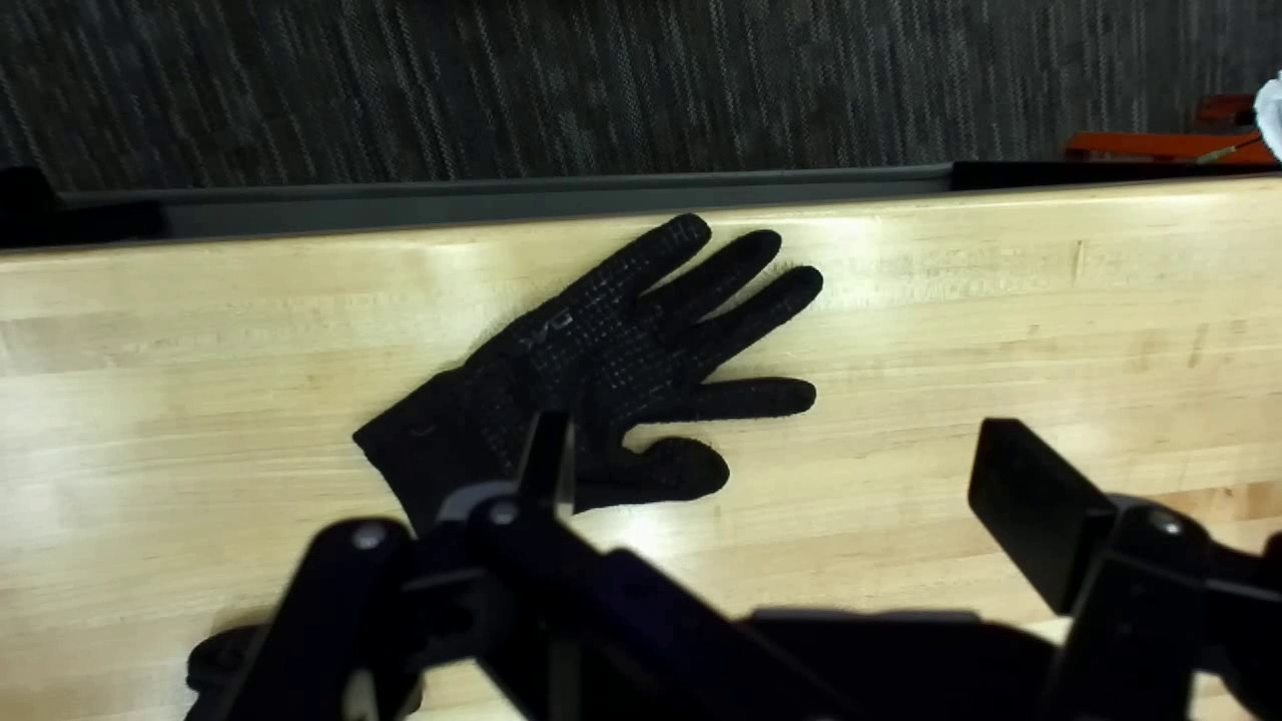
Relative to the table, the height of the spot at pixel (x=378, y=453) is 0.6 in.
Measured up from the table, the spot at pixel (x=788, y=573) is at 0.0 in.
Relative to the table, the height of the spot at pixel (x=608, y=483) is 0.7 in.
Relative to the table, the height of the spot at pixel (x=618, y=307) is 0.6 in.
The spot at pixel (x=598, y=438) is 1.1 in above the table.
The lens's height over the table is 13.8 in.
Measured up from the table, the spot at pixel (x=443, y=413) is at 0.7 in.
